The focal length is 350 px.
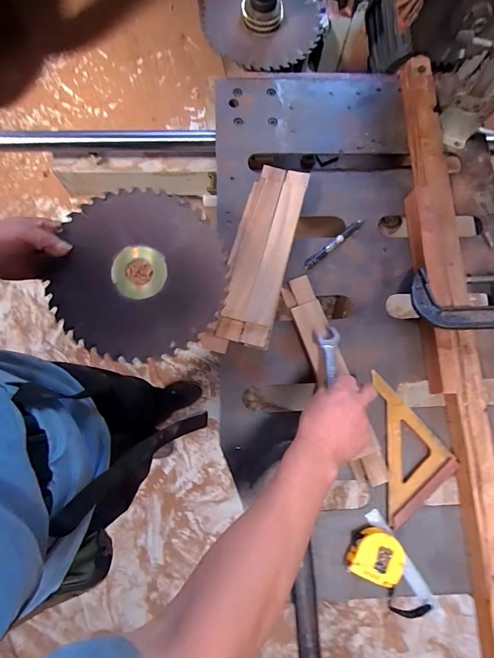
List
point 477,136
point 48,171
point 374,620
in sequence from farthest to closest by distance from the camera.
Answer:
point 48,171 → point 374,620 → point 477,136

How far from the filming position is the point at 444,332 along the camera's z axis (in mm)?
539

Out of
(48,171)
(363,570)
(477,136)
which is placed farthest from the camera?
(48,171)

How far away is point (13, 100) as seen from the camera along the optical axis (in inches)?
55.60

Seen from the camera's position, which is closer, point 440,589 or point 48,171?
point 440,589

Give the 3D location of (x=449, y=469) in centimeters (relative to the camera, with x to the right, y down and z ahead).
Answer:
(30.5, 21.2, 52.2)

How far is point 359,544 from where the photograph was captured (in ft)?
1.62

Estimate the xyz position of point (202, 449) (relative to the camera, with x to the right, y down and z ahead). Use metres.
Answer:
(-0.164, 0.445, 1.281)

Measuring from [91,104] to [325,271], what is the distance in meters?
1.48

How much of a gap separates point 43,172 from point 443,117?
148.1cm

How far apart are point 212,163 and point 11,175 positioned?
1.13 meters

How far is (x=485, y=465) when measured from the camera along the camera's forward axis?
0.49 meters

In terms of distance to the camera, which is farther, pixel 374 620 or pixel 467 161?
pixel 374 620

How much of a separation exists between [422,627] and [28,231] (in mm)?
1615

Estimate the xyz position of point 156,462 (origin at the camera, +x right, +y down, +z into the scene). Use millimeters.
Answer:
(-330, 485, 1256)

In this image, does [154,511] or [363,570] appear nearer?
[363,570]

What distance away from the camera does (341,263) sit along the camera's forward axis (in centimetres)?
59.8

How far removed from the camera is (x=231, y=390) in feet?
1.79

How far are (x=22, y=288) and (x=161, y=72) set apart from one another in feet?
3.76

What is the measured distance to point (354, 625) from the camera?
3.909ft

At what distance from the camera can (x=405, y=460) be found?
532mm

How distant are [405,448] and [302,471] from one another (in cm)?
25.2

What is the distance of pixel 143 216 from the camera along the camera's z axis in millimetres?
471
